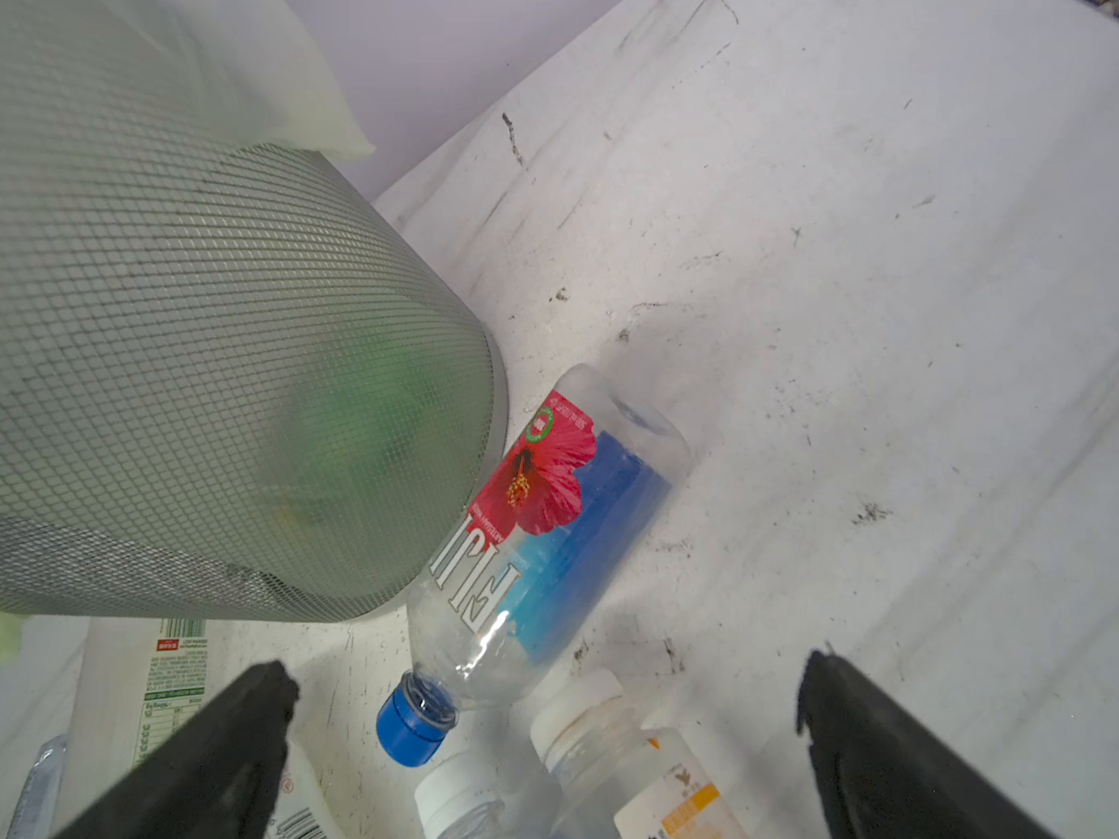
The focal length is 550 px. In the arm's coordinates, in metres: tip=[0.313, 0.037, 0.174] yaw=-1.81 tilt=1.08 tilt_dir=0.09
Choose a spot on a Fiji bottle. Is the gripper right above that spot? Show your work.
Fiji bottle: pixel (530, 547)
Spot straight below the gripper: (756, 706)
Error right in the image ~ -0.064 m
Error up in the image ~ 0.052 m
Image right, in the arm's axes = (cos(yaw), sin(yaw)) = (cos(-1.81), sin(-1.81)) = (-0.237, -0.972)
Image up, in the arm's axes = (-sin(yaw), cos(yaw)) = (0.972, -0.237)
Move = error right * image right + error up * image up = -0.064 * (-0.237, -0.972) + 0.052 * (0.972, -0.237) = (0.066, 0.050) m
Target = tip + move = (0.313, 0.037) + (0.066, 0.050) = (0.379, 0.087) m
Length of the move = sqrt(0.066**2 + 0.050**2) = 0.083 m
Lined up (within 0.02 m)? 0.083 >= 0.02, so no
